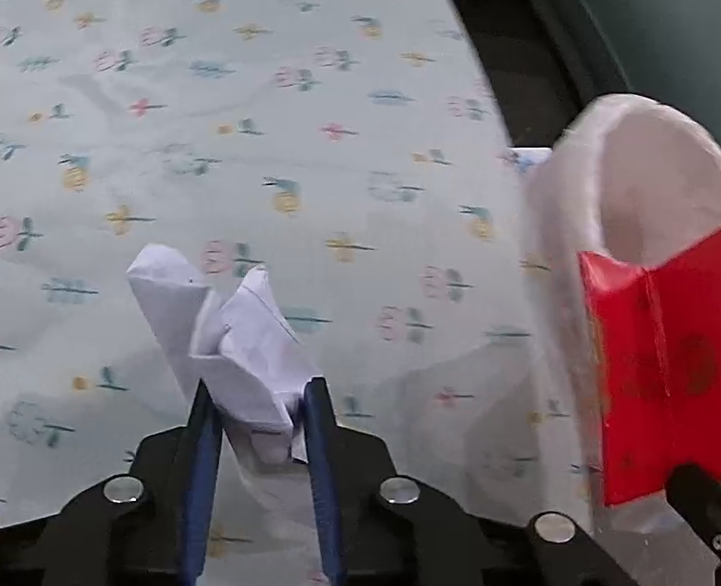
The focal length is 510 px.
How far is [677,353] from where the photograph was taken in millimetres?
159

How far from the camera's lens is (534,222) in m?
0.26

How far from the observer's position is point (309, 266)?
22.0cm

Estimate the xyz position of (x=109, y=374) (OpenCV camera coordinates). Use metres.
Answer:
(-0.096, 0.033, 0.181)

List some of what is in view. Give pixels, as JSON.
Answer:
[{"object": "crumpled white paper", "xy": [234, 350]}]

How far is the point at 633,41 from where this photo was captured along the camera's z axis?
22.62 inches

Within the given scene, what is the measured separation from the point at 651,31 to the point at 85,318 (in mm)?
729

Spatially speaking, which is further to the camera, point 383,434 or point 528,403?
point 528,403

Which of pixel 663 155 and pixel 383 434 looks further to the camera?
pixel 663 155

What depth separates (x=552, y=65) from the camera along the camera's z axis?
102.4 centimetres

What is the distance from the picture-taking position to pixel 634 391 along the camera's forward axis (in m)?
0.16

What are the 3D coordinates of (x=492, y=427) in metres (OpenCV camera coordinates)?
(0.060, 0.059, 0.219)

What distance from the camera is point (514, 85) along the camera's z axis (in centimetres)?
96.0

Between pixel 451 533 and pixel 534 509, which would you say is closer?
pixel 451 533

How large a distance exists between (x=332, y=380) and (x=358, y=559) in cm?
14.0

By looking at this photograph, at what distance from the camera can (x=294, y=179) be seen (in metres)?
0.23

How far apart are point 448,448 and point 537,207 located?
0.14m

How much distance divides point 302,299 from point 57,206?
117 millimetres
